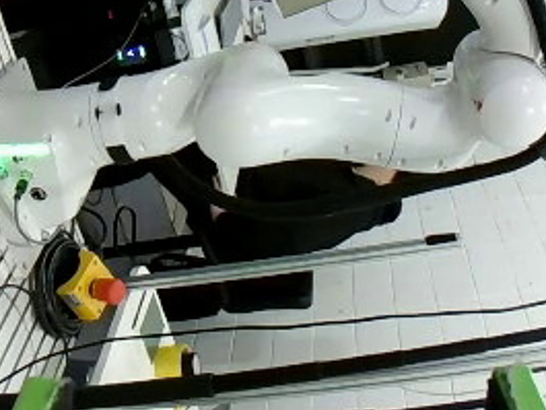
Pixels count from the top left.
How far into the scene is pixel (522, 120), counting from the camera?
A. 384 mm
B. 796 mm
B
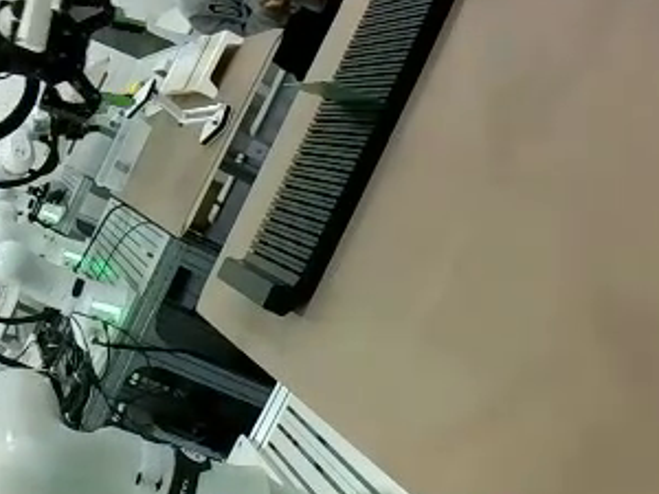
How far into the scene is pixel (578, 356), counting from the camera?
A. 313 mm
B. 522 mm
B
